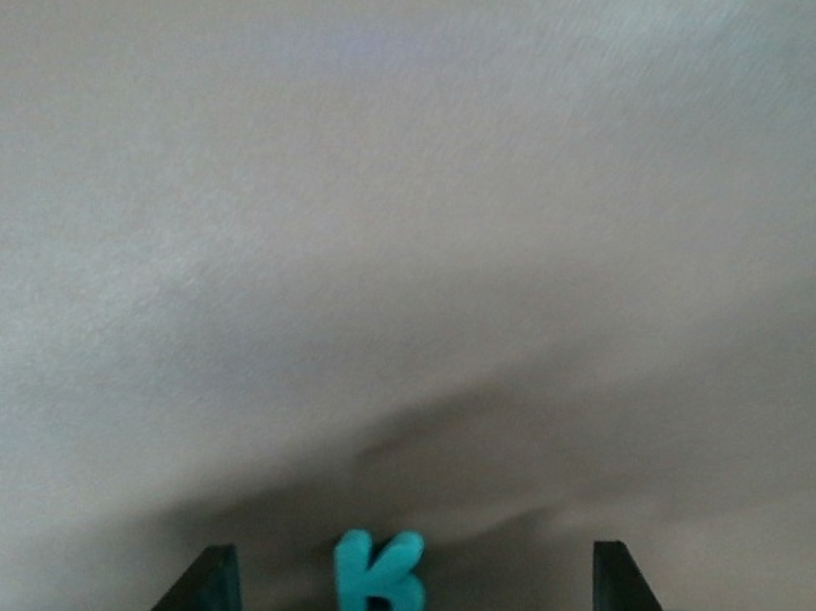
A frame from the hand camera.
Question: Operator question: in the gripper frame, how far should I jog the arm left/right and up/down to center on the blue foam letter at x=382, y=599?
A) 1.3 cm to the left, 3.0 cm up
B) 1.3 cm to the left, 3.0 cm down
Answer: B)

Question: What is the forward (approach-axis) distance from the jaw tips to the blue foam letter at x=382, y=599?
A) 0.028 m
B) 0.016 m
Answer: A)

